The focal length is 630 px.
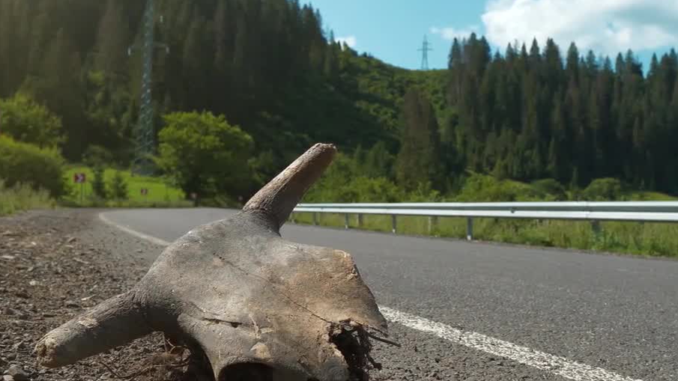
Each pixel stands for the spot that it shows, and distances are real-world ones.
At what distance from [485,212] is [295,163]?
10.6m

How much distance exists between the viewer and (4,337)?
2.82 metres

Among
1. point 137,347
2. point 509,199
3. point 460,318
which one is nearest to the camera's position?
point 137,347

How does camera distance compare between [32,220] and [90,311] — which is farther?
[32,220]

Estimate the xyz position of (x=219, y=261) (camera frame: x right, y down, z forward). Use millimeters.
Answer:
(-373, 222, 1985)

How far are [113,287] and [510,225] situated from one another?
404 inches

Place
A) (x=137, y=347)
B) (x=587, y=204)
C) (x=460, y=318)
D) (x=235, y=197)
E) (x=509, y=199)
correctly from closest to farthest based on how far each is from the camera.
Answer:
(x=137, y=347)
(x=460, y=318)
(x=587, y=204)
(x=509, y=199)
(x=235, y=197)

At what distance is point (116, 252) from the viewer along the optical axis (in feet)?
24.6

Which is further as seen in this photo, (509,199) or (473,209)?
(509,199)

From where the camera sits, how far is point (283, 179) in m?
2.41

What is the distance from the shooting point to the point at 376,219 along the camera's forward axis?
62.3ft

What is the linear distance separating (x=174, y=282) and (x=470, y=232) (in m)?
11.0

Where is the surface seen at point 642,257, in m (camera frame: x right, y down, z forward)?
(4.08, 0.91, 8.27)

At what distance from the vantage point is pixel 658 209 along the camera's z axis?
9598 mm

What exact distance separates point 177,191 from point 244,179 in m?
8.11

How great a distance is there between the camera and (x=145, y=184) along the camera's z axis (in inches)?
2967

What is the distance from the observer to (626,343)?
2.91 metres

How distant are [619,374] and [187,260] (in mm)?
1658

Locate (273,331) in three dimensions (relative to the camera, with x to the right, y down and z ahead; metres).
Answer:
(-0.17, 0.37, 1.66)

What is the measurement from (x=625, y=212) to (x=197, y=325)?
9.65 metres

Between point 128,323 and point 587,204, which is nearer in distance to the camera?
point 128,323

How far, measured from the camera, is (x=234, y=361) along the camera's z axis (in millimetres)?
1648

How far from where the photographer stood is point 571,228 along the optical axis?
453 inches
